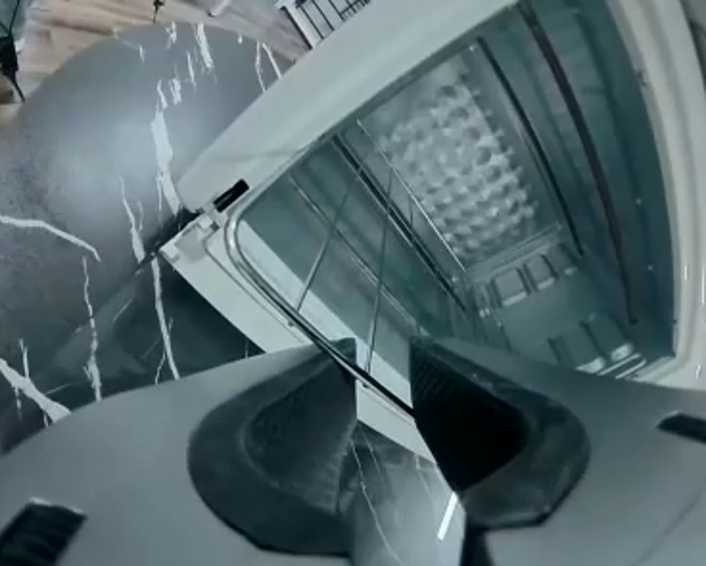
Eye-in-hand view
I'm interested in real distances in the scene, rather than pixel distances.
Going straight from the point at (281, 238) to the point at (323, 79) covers 10.7 centimetres.
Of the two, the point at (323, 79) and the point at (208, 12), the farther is the point at (208, 12).
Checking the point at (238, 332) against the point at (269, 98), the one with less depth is the point at (269, 98).
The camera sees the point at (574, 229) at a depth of 30.5 centimetres.
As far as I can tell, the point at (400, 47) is 7.8 centimetres from the camera.
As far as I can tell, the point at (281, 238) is 17.9 centimetres from the camera.
